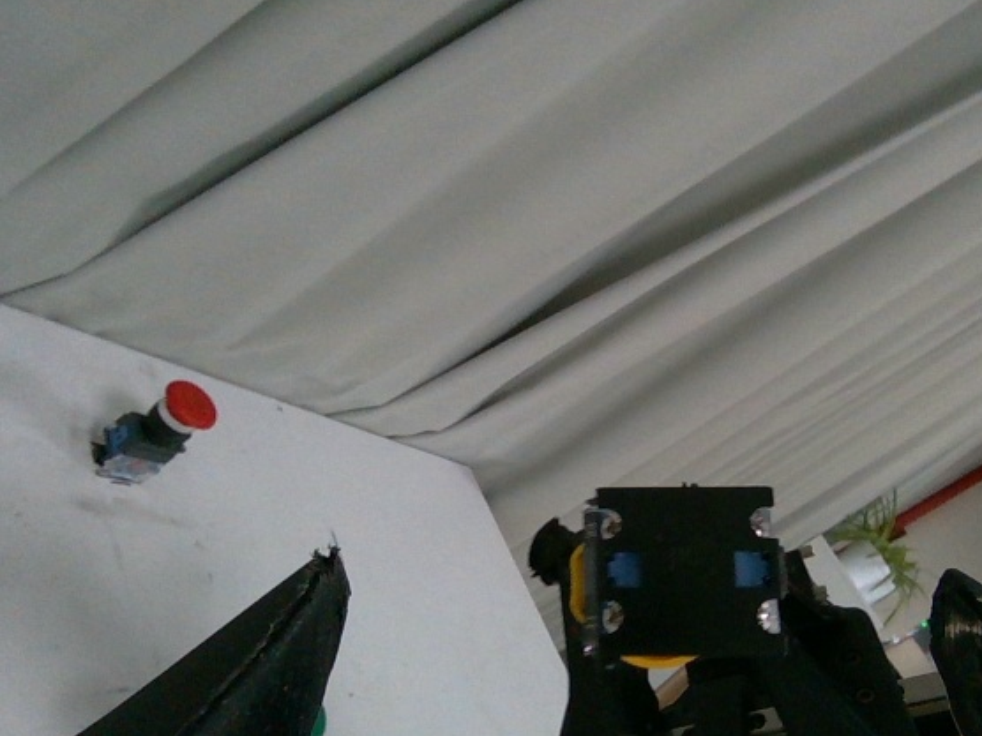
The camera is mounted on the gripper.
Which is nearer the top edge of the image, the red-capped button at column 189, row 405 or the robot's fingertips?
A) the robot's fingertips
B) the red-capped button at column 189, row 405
B)
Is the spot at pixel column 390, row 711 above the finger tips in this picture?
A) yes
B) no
B)
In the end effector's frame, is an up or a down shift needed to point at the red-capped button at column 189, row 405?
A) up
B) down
B)
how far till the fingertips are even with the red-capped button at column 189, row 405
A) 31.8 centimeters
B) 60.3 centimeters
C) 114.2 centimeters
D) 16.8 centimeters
A)
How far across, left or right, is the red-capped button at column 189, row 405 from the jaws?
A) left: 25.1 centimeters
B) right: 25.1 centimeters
A)
